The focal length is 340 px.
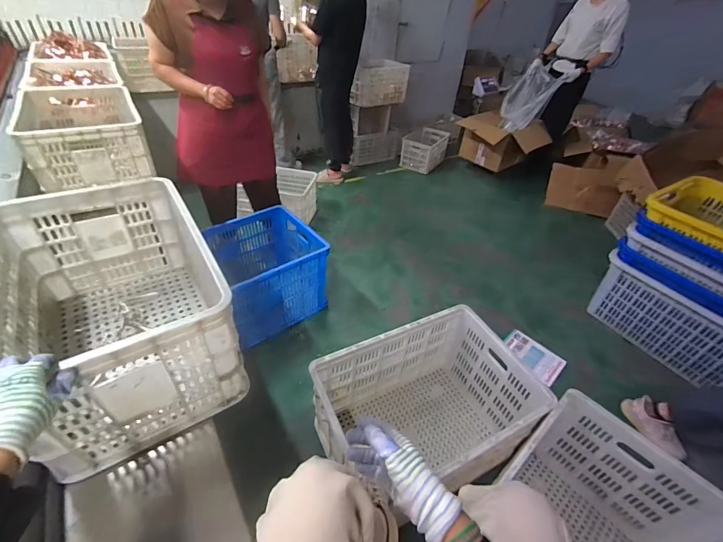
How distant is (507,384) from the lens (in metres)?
1.307

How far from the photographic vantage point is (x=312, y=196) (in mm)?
2575

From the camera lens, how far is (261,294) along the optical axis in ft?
5.132

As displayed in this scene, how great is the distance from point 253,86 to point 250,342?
121.9 cm

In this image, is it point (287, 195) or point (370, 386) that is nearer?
point (370, 386)

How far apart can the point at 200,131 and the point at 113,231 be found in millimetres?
975

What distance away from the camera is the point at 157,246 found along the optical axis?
0.973 metres

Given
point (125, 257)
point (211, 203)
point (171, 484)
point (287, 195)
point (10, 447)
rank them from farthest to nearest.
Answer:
point (287, 195), point (211, 203), point (125, 257), point (171, 484), point (10, 447)

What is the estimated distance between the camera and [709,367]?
1.582m

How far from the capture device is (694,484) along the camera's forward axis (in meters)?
0.919

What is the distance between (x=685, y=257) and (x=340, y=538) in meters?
2.041

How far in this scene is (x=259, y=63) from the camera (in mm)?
1661

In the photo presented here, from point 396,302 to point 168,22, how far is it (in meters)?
1.681

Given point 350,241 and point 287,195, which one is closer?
point 287,195

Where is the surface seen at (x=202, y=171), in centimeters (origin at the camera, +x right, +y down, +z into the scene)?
(-83.1, -51.9, 178.4)

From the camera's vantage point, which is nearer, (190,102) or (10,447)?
(10,447)

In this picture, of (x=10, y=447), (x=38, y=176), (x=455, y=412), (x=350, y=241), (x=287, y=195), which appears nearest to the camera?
(x=10, y=447)

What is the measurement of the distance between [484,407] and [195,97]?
1.892 m

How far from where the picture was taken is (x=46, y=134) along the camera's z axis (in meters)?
1.073

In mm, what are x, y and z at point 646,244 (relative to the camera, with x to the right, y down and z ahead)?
(1510, -143, 1807)

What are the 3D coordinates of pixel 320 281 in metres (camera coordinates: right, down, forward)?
(-0.215, 0.056, 1.791)

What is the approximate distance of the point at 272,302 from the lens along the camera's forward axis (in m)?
1.639

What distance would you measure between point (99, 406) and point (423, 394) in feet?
4.343
